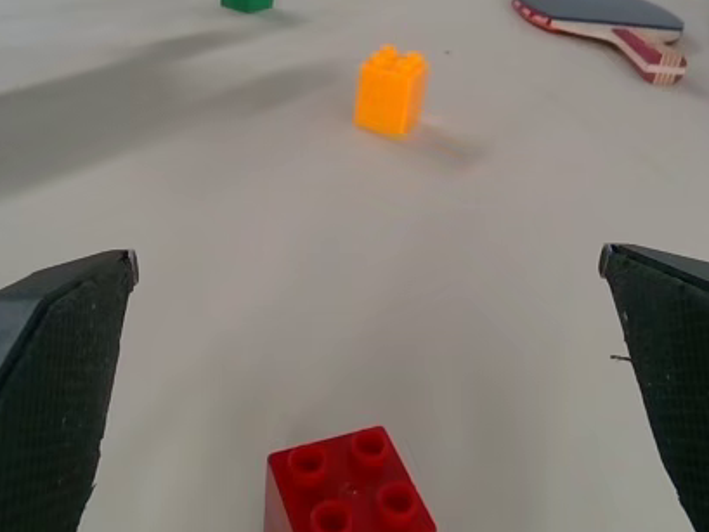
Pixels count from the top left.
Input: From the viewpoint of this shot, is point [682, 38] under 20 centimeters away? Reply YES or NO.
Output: NO
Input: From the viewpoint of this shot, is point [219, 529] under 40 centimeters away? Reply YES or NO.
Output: YES
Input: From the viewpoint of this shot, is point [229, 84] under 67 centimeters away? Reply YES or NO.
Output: YES
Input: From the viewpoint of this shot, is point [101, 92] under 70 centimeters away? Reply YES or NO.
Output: YES
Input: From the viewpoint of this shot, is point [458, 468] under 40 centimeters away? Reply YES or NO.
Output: YES
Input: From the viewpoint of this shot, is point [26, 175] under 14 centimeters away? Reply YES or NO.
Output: NO
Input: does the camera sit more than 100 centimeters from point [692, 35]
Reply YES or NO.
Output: NO
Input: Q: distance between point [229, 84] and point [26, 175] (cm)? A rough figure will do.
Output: That's roughly 15 centimeters.
